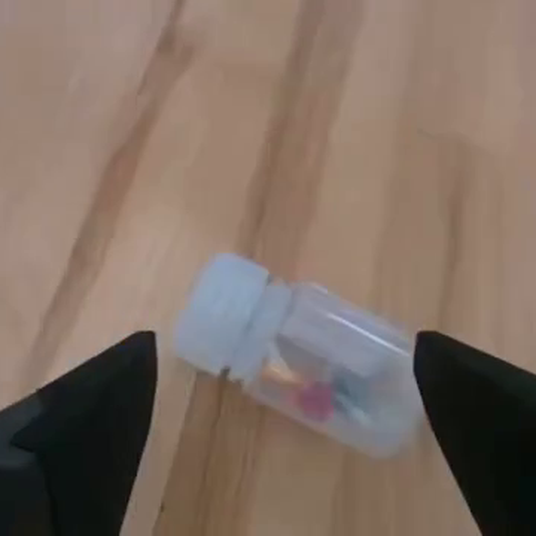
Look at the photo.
<question>how far to the white cap from the fingertips
Reply in plain English.</question>
<answer>Straight-line range from the fingertips to the white cap: 3.2 centimetres.</answer>
